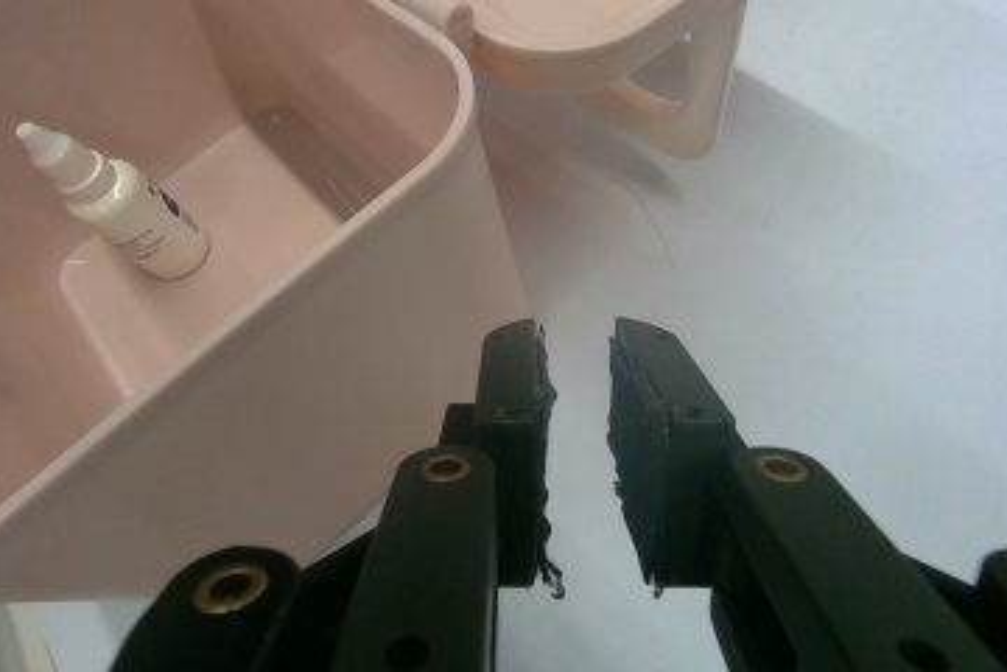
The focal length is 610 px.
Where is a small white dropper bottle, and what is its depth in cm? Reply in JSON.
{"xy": [121, 211], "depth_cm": 23.7}
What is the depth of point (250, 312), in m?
0.111
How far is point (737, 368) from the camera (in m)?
0.222
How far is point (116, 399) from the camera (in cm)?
25.4
